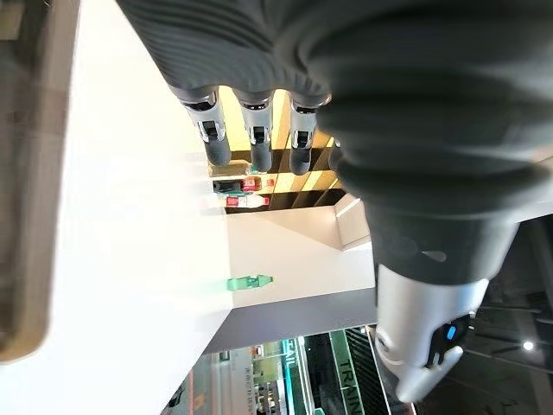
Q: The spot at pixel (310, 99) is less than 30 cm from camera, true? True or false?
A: true
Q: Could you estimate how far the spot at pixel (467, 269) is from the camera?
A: 6.7 cm
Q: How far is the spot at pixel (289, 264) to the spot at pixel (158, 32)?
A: 105.3 cm
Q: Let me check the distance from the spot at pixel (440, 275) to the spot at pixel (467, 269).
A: 0.6 cm
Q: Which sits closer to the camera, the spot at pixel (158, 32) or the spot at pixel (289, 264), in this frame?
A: the spot at pixel (158, 32)
